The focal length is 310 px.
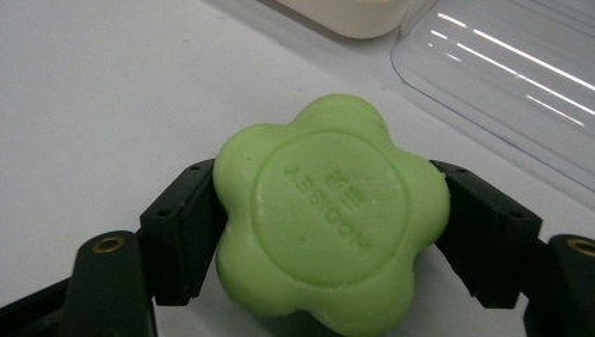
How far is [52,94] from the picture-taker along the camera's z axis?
133 mm

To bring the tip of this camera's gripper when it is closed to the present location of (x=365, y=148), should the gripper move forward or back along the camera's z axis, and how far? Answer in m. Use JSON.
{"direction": "back", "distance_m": 0.045}

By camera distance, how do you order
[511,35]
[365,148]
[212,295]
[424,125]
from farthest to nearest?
1. [511,35]
2. [424,125]
3. [212,295]
4. [365,148]

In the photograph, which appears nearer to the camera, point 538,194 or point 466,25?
point 538,194

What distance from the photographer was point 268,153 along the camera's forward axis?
0.224ft

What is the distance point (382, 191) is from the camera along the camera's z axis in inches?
2.57

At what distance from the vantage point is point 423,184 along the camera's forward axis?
0.220 ft

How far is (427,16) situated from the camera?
0.157m

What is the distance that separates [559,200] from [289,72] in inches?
4.72

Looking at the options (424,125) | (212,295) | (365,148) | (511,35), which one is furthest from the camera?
(511,35)

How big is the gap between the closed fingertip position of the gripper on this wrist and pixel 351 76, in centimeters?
5.8

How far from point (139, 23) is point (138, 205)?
9.9 cm

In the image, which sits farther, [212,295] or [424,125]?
[424,125]

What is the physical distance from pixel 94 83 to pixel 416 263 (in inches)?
6.02

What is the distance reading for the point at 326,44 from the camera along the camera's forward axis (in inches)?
5.83

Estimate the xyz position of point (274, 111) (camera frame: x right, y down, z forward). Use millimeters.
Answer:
(-10, -24, 131)

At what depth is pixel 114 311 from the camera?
0.048 meters

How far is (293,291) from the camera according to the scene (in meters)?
0.062

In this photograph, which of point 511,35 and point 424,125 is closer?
point 424,125

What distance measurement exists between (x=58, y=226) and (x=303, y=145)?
0.099 meters

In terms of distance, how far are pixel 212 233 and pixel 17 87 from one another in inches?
4.96

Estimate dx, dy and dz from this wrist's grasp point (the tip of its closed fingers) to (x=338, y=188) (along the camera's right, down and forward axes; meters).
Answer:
(0.000, -0.002, -0.047)

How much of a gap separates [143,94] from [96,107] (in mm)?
20

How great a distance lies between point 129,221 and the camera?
0.110 meters

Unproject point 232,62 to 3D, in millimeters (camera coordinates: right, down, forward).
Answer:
(-30, -50, 143)

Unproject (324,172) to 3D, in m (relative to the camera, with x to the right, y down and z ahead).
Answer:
(0.006, 0.001, 0.066)

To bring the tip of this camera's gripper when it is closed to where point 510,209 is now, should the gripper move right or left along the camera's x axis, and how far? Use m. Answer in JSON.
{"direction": "right", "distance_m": 0.039}
